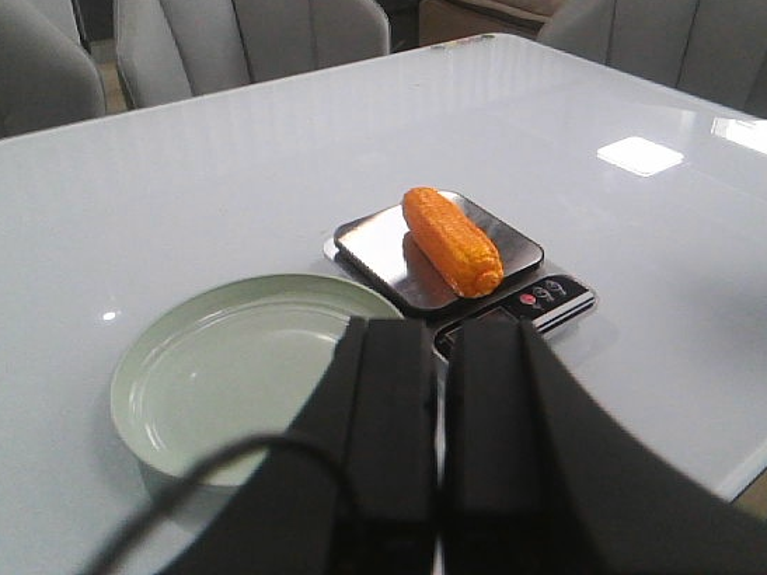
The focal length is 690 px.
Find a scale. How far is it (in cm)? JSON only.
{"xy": [375, 248], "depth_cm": 56.5}
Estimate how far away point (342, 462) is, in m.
0.076
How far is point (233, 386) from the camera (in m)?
0.470
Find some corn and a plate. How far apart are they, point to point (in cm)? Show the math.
Corn: at (459, 248), depth ≈ 50.5 cm
Plate: at (227, 365), depth ≈ 48.7 cm
Difference across the image ≈ 18.2 cm
Depth difference = 50.5 − 48.7 = 1.8 cm
Distance = √(difference across the image² + depth difference²) = √(18.2² + 1.8²) = 18.3 cm
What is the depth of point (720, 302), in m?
0.578
